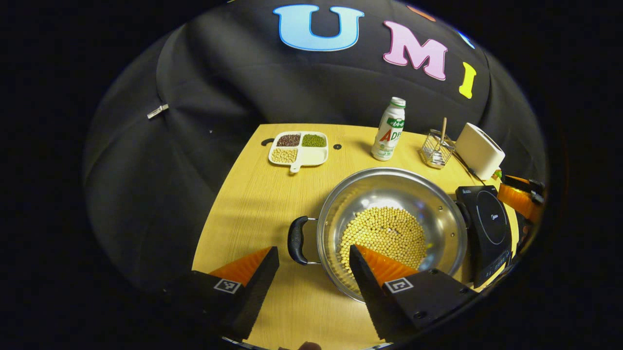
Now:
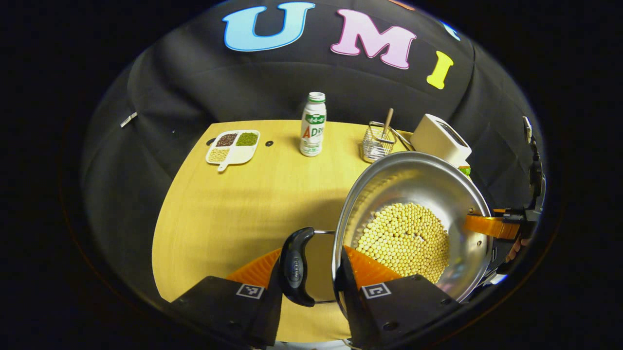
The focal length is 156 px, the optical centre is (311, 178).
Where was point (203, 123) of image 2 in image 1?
[249, 124]
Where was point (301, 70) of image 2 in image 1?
[357, 76]
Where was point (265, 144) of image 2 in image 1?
[334, 147]
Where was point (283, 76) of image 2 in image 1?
[340, 80]
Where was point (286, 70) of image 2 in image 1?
[343, 75]
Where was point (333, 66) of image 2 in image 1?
[385, 75]
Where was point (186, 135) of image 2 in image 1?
[226, 136]
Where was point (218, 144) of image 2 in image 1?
[279, 144]
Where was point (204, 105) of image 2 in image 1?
[254, 103]
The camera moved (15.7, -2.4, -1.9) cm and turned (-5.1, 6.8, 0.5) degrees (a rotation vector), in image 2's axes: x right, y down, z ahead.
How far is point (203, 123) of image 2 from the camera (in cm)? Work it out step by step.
In image 1: (249, 124)
Lens distortion: too large to triangulate
Depth by eye ≈ 53.5 cm
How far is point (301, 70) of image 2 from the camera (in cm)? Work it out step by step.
In image 1: (357, 76)
Lens distortion: too large to triangulate
Depth by eye ≈ 45.1 cm
